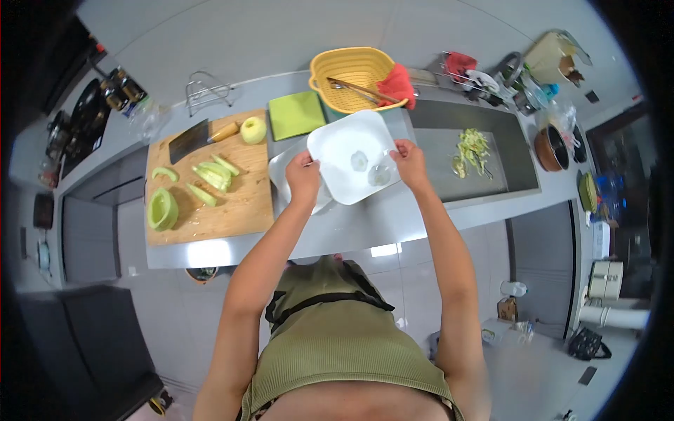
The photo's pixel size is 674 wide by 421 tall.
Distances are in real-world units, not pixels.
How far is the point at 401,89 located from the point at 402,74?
5.1cm

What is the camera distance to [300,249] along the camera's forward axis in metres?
0.54

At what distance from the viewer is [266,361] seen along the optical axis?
205mm

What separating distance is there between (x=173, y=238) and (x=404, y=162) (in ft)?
2.13

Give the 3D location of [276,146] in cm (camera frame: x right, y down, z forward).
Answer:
(-16.7, -18.7, 57.5)

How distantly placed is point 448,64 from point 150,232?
110.4 cm

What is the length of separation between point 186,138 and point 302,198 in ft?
1.56

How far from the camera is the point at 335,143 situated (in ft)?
1.49

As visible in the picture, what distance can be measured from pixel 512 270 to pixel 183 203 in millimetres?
2035

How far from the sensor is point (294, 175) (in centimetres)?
37.8

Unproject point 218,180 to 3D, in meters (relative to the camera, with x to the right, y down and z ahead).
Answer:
(-0.302, -0.083, 0.495)

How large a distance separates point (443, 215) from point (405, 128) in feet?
1.13

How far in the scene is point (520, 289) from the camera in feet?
3.64

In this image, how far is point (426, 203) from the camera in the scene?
0.38m

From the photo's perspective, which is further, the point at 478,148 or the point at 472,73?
the point at 478,148

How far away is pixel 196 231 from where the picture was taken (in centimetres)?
50.9

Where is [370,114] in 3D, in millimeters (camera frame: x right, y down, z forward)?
(78, -218, 439)

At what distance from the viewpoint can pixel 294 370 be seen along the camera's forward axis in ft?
0.62

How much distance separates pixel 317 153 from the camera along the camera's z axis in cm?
44.7
